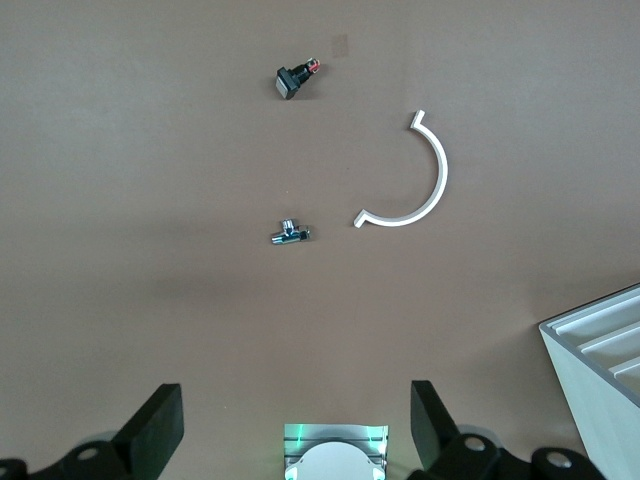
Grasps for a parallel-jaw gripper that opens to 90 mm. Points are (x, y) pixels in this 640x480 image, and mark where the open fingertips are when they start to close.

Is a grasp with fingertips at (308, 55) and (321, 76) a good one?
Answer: Yes

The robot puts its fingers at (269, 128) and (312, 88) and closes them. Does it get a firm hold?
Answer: No

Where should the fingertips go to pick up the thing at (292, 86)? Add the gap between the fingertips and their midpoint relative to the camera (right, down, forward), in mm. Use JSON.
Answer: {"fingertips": [[277, 54], [311, 102]], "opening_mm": 80, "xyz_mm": [-41, -237, 553]}

